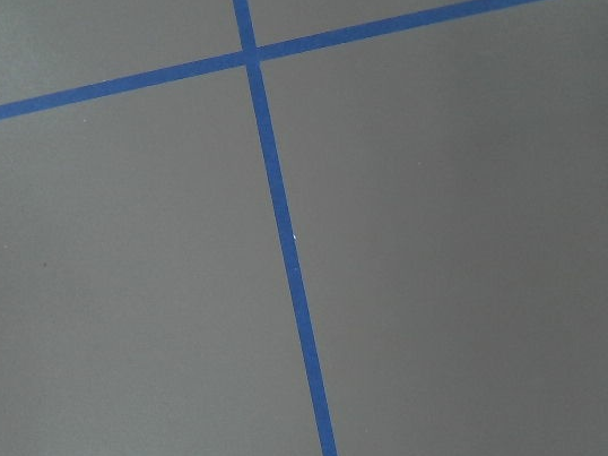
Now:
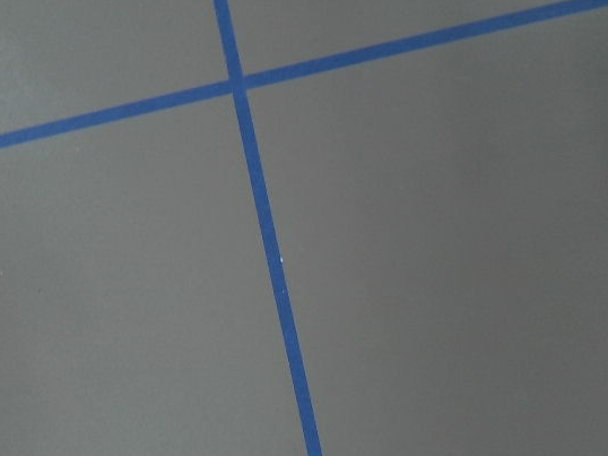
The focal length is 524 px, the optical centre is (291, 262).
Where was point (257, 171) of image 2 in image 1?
[270, 145]
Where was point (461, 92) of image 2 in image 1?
[481, 66]
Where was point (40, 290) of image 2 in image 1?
[45, 265]
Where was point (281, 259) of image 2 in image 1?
[294, 236]
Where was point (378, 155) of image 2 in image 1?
[394, 131]
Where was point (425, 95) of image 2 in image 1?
[444, 69]
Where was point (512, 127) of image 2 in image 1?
[532, 103]
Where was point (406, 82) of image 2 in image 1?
[424, 55]
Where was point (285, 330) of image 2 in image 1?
[297, 309]
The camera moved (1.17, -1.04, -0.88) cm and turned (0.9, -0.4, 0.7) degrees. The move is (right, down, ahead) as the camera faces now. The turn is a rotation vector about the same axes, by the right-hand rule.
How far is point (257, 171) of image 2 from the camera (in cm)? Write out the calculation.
In image 1: (270, 145)
Lens distortion: small
Corrected for the turn = (270, 145) rotated by (-0.9, 0.4, -0.7) degrees = (272, 154)
Disparity in y = 154 − 171 = -17 px
Pixels from centre = 154 − 262 = -108 px
Depth = (focal length × move down − pixels from centre × move ahead) ÷ disparity = (524 × (-1.04) − (-108) × (-0.88)) ÷ (-17) = (-544.96 − 95.04) ÷ (-17) = -640 ÷ (-17) = 37.6 cm
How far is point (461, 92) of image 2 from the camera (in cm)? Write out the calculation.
In image 1: (481, 66)
Lens distortion: small
Corrected for the turn = (481, 66) rotated by (-0.9, 0.4, -0.7) degrees = (482, 73)
Disparity in x = 482 − 461 = 21 px
Pixels from centre = 482 − 291 = 191 px
Depth = (focal length × move right − pixels from centre × move ahead) ÷ disparity = (524 × 1.17 − 191 × (-0.88)) ÷ 21 = (613.08 − (-168.08)) ÷ 21 = 781.16 ÷ 21 = 37.2 cm
